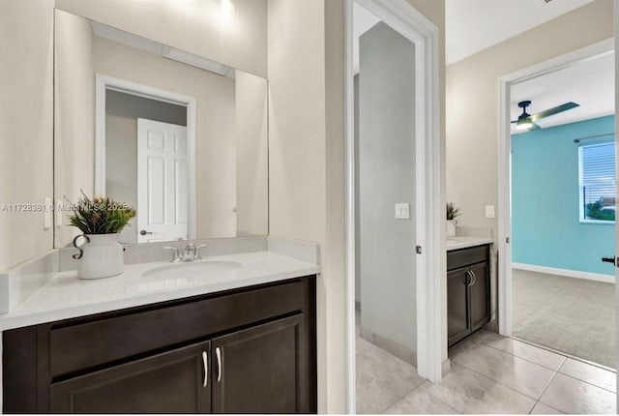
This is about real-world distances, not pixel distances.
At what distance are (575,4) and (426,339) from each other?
8.94 ft

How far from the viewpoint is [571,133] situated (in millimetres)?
4566

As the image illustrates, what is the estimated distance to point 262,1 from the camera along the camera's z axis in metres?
1.70

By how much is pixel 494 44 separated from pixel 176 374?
344 centimetres

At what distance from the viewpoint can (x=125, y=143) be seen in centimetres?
137

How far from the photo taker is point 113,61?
4.30ft

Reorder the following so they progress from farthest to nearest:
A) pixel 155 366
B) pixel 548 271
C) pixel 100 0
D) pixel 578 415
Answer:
pixel 548 271 > pixel 578 415 > pixel 100 0 > pixel 155 366

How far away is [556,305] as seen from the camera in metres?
3.15

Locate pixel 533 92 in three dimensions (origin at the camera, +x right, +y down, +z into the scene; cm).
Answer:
(288, -149, 346)

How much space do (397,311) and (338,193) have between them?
1265 millimetres

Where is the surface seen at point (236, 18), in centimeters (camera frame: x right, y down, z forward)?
(-43, -112, 159)

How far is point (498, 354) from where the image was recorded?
2088 mm

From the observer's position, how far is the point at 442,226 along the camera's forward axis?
1811 mm

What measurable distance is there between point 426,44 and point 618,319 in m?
1.79

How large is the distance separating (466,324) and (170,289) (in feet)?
7.45

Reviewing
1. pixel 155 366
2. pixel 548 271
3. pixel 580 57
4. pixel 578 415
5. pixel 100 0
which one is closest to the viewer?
pixel 155 366

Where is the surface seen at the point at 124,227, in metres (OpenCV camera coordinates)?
(-0.83, 0.09, 1.21)

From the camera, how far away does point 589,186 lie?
4375 millimetres

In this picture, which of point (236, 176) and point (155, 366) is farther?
point (236, 176)

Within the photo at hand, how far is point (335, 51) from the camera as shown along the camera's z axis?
129cm

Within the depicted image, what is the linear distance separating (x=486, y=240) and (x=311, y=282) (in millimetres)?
1956

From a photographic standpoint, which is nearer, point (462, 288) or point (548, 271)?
point (462, 288)
